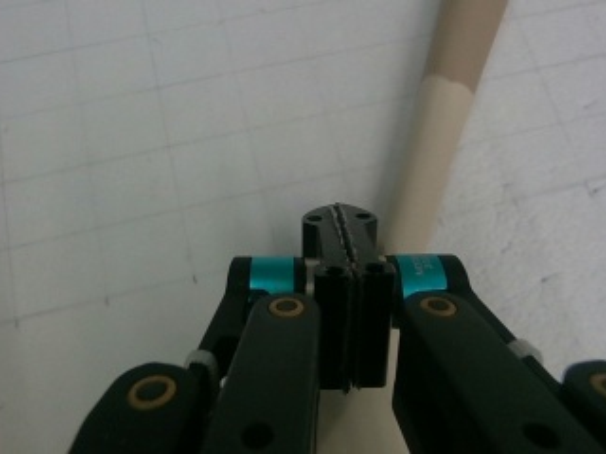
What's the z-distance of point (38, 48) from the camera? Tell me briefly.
Depth: 4.9 inches.
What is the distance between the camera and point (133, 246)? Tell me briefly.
That's 4.4 inches.
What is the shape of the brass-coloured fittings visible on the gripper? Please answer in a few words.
Round, like rings
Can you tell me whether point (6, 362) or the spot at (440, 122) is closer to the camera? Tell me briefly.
The nearer one is point (6, 362).
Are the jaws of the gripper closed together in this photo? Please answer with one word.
Yes
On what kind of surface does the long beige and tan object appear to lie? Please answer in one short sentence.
It appears to lie on a white surface marked with grid lines.
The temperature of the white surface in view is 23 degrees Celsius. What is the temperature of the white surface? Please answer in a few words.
23 degrees Celsius
